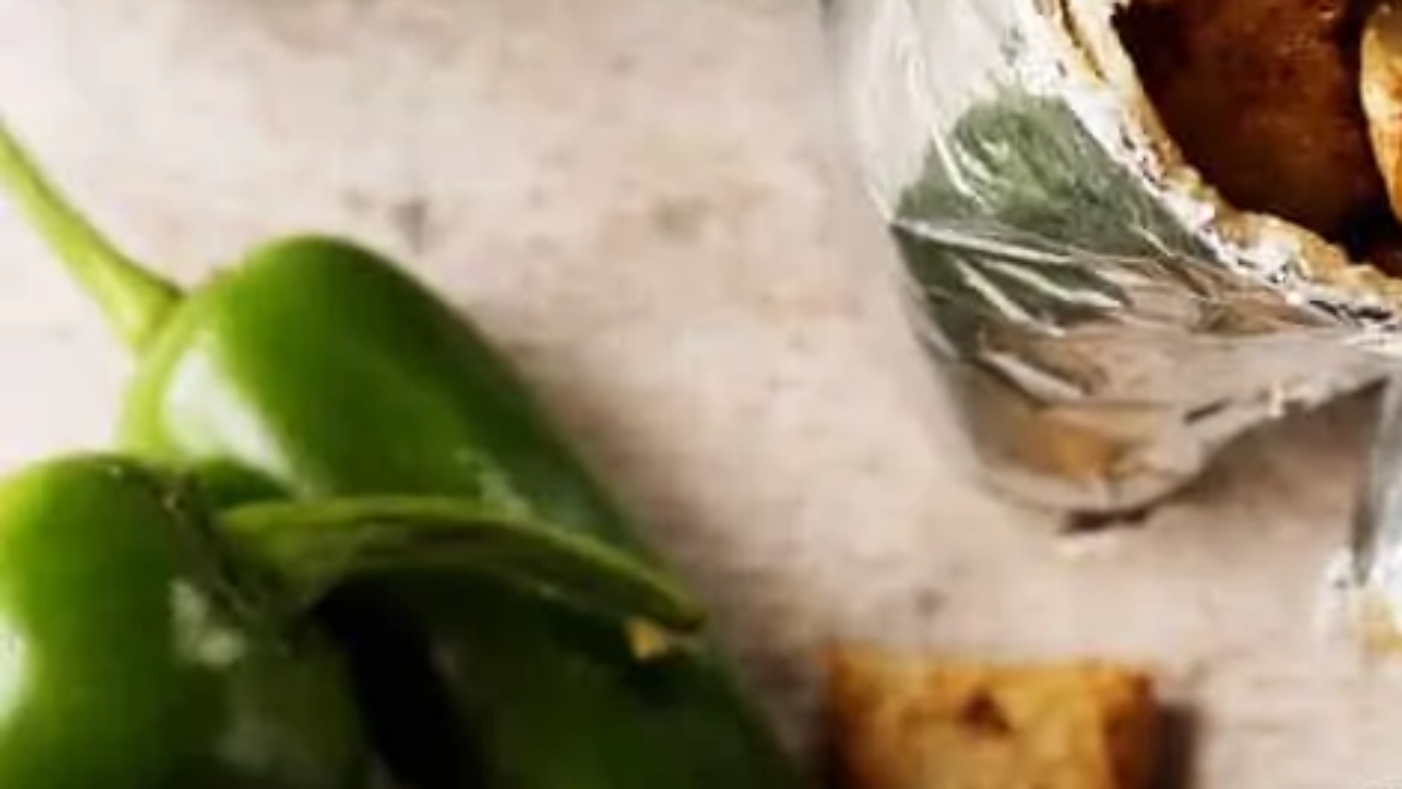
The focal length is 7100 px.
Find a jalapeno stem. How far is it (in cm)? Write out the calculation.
Pixel: (462, 555)
Endpoints: (224, 525), (692, 599)
Apparent size = √((692 - 224)² + (599 - 525)²) = 474 px
Physical size ≈ 3.6 cm
Depth = focal length · physical size / apparent size = 7100 · 3.6 / 474 = 53.9 cm
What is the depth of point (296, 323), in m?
0.561
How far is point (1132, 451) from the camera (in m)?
0.563
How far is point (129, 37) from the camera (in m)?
0.590
